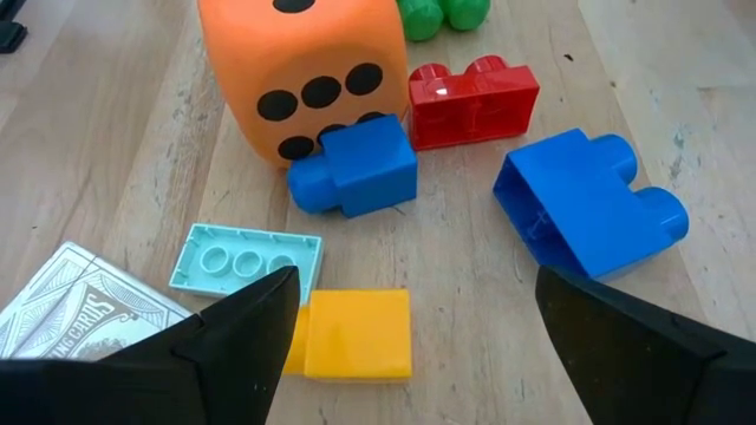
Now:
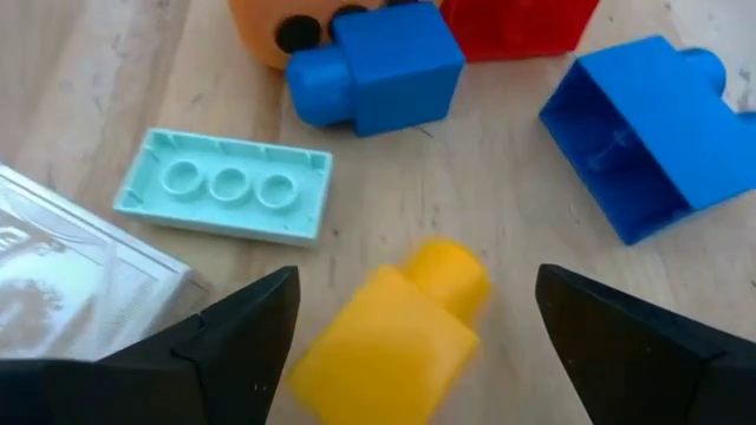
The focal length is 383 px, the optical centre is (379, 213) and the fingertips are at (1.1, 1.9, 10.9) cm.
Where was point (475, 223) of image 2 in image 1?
[436, 286]
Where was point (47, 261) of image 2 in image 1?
[126, 326]
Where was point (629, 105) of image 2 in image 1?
[545, 194]
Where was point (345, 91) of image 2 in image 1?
[330, 190]
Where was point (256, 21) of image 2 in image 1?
[265, 143]
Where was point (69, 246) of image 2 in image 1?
[140, 315]
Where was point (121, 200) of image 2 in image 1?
[172, 279]
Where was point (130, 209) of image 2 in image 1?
[179, 286]
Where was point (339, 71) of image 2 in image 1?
[325, 176]
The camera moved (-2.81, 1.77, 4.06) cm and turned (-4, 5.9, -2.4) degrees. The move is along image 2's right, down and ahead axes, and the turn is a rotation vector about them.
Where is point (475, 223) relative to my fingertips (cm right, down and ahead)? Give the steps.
Same point in image 1: (436, 286)
Lens distortion: small
Without the rotation = (436, 286) rotated by (4, -5.9, 2.4) degrees = (393, 259)
Shift in x = 393 - 475 = -82 px
Pixels from centre = 393 - 379 = 14 px
Depth = (focal length · move right - pixels from centre · move ahead) / shift = (383 · (-2.81) - 14 · 4.06) / (-82) = (-1076.23 - 56.84) / (-82) = -1133.07 / (-82) = 13.8 cm
Right of the camera = (x - centre x) · depth / focal length = (475 - 379) · 13.8 / 383 = 3.5 cm
Down from the camera = (y - centre y) · depth / focal length = (223 - 213) · 13.8 / 383 = 0.4 cm
Offset = (right, down, depth) - fingertips = (3.5, 0.4, 13.8) - (1.1, 1.9, 10.9) = (2.4, -1.5, 2.9) cm
Would the fingertips close on that exact spot? no
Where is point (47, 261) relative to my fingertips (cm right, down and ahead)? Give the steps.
Same point in image 1: (126, 326)
Lens distortion: small
Without the rotation = (126, 326) rotated by (4, -5.9, 2.4) degrees = (66, 293)
Shift in y = 293 - 261 = 32 px
Pixels from centre = 293 - 213 = 80 px
Depth = (focal length · move down - pixels from centre · move ahead) / shift = (383 · 1.77 - 80 · 4.06) / 32 = (677.91 - 324.8) / 32 = 353.11 / 32 = 11.0 cm
Right of the camera ≈ -9.7 cm
Down from the camera ≈ 1.4 cm
Offset = (right, down, depth) - fingertips = (-9.7, 1.4, 11.0) - (1.1, 1.9, 10.9) = (-10.8, -0.5, 0.1) cm
Would the fingertips close on that exact spot? no
